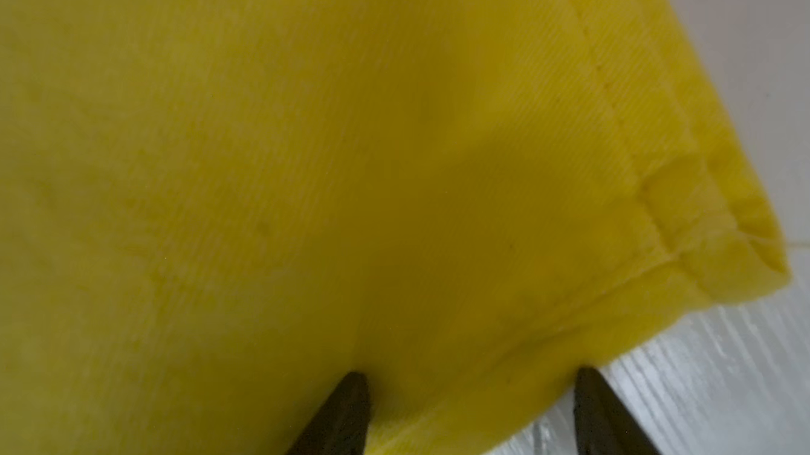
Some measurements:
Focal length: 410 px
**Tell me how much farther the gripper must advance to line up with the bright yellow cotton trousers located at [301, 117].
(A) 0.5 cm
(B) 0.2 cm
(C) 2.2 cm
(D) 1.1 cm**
(C) 2.2 cm

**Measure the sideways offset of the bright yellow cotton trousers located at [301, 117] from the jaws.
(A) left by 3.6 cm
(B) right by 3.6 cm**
(A) left by 3.6 cm

